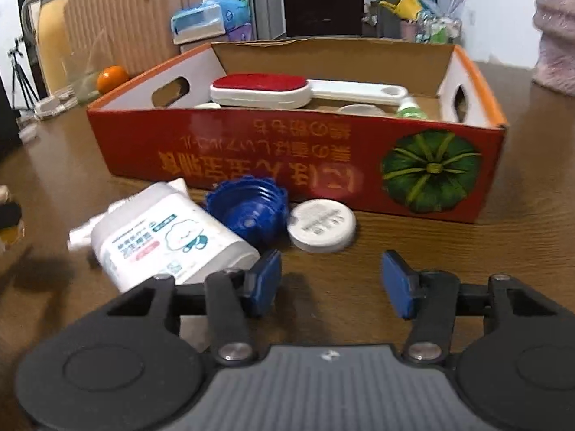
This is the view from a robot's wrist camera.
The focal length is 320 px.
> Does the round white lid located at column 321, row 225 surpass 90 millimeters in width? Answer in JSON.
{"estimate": false}
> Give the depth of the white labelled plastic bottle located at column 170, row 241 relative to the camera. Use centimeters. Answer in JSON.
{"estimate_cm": 13.4}
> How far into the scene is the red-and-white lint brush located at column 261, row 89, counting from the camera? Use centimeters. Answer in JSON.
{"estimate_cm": 33.8}
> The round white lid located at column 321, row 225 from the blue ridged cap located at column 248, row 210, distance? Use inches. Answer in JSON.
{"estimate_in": 1.7}
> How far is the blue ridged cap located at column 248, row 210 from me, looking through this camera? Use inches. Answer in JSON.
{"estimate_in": 7.2}
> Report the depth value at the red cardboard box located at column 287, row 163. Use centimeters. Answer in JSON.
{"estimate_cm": 19.9}
